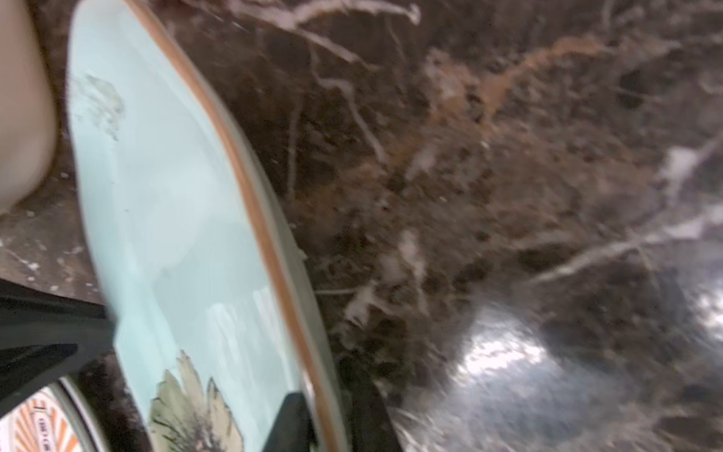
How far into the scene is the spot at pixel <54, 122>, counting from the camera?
22.5cm.

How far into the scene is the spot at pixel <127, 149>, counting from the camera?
13.8cm.

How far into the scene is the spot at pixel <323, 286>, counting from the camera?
16.5cm.

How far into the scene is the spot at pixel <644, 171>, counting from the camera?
11.3cm.

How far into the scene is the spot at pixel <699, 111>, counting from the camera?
10.5cm.

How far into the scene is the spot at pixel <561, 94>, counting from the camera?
11.7cm.

